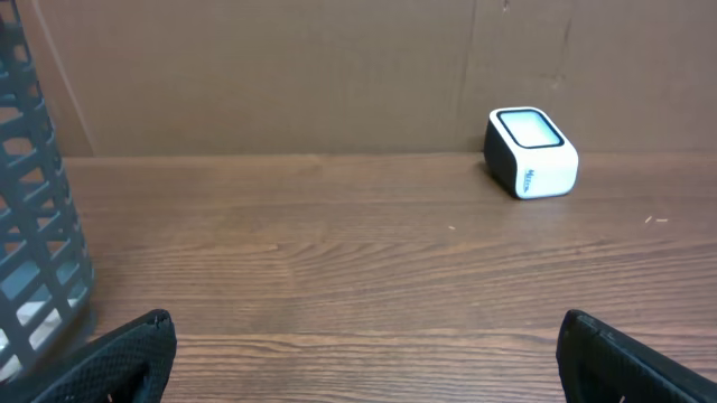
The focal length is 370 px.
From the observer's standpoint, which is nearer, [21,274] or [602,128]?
[21,274]

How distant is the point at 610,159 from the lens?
57.2 cm

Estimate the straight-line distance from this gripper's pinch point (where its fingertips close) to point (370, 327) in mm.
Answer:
222

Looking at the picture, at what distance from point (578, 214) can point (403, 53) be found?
332 millimetres

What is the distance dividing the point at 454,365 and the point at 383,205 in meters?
0.232

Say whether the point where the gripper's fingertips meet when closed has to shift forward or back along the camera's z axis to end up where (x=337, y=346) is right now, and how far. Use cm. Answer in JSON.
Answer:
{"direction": "forward", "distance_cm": 19.5}

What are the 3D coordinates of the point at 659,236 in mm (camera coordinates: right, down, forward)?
(332, 40, 401)

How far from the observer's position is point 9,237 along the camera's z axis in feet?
0.709

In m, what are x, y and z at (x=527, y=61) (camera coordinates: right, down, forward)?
(0.255, -0.215, 0.554)

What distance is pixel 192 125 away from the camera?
616mm

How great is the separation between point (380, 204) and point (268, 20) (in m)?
0.318

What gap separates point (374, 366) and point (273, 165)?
1.257 feet

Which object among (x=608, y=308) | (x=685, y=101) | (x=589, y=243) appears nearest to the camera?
(x=608, y=308)

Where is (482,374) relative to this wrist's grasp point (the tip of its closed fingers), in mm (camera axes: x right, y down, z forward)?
(91, 94, 171)

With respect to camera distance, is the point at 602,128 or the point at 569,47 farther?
the point at 602,128

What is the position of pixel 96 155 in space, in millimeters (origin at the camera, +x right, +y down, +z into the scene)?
(-474, -83, 647)

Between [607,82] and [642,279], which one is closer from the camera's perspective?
[642,279]

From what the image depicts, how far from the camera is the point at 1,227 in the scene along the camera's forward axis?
21.0cm

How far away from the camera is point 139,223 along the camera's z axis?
445mm

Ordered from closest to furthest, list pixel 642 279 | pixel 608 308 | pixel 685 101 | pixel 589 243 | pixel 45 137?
pixel 45 137, pixel 608 308, pixel 642 279, pixel 589 243, pixel 685 101

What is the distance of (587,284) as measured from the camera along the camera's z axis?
340mm

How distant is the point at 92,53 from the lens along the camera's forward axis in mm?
557

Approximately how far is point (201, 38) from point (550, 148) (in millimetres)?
521

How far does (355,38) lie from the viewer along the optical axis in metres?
0.541

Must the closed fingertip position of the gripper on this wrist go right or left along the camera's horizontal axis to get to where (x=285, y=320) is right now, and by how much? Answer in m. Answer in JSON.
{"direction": "left", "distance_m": 0.064}

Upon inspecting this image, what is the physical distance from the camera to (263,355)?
285 mm

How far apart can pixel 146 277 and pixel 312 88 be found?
1.190 feet
